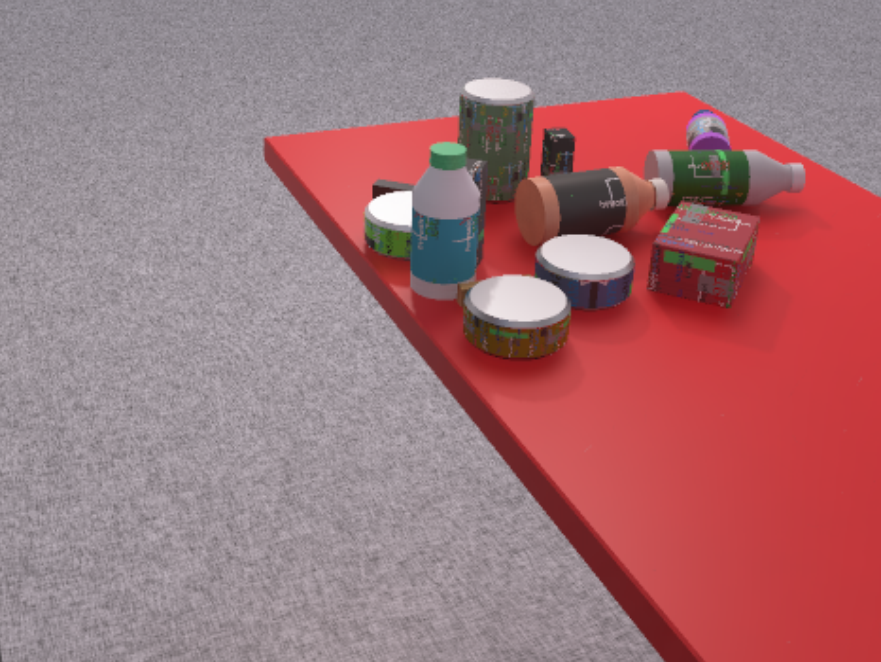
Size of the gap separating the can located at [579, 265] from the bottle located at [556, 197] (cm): 2.6
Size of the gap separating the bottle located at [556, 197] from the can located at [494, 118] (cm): 5.5
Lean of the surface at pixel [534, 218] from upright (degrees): 0
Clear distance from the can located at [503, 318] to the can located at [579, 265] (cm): 2.0
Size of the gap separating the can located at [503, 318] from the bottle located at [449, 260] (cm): 3.2
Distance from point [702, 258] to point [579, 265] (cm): 10.6
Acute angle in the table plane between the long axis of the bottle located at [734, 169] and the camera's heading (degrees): 83
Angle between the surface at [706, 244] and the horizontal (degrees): 2
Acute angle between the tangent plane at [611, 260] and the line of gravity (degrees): 90
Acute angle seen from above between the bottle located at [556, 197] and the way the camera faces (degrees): 66
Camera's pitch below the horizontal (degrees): 30
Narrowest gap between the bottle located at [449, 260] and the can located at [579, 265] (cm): 5.1
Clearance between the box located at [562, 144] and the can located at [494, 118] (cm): 1.8
